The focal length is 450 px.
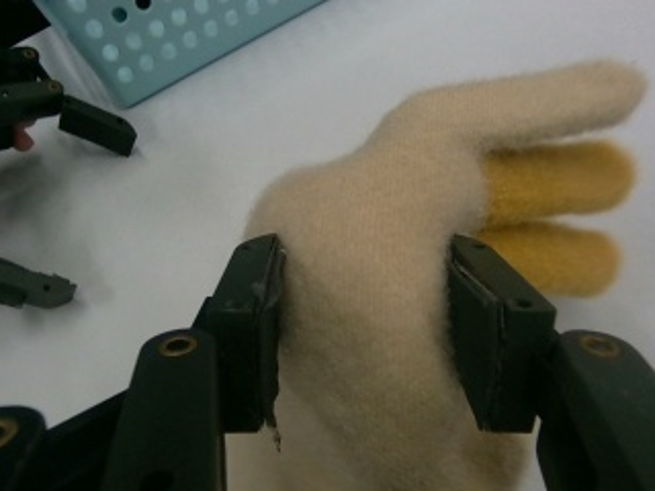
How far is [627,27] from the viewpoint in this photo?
0.807 ft

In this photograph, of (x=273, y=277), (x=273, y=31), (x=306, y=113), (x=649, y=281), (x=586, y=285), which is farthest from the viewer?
(x=273, y=31)

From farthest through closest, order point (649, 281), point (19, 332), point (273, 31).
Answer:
point (273, 31) → point (19, 332) → point (649, 281)

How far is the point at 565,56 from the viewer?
0.797 feet

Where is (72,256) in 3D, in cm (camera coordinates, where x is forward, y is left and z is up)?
(22.9, 13.3, -0.6)

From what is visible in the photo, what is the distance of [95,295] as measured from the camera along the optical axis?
21.5 centimetres

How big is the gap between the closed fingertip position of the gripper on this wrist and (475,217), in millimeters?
35

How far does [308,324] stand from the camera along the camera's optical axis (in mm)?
95

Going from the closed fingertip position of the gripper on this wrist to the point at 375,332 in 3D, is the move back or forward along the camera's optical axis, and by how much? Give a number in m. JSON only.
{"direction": "back", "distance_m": 0.023}

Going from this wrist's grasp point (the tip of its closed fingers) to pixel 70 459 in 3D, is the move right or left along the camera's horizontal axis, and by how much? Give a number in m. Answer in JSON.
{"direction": "left", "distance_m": 0.040}

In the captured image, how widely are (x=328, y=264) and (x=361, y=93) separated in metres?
0.184

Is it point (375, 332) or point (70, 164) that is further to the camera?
point (70, 164)

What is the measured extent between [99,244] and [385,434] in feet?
0.644

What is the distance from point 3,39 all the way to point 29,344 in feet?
1.090

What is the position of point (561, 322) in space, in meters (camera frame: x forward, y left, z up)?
(0.172, -0.090, -0.030)

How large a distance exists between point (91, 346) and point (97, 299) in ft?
0.078

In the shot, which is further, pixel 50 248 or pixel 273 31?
pixel 273 31

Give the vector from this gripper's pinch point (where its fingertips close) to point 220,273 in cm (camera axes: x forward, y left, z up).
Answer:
(9.7, 5.8, -0.7)

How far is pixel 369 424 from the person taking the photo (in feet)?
0.298

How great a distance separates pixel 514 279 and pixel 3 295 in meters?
0.203

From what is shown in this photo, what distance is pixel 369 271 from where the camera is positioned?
0.093 meters

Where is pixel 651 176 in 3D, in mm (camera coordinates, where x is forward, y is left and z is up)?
(197, -143, 30)

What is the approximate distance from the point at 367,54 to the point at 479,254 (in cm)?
21.5

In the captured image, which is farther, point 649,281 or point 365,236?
point 649,281

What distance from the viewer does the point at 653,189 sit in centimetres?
19.4

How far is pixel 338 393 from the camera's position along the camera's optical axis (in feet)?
0.305

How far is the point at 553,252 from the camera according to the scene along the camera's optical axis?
0.139m
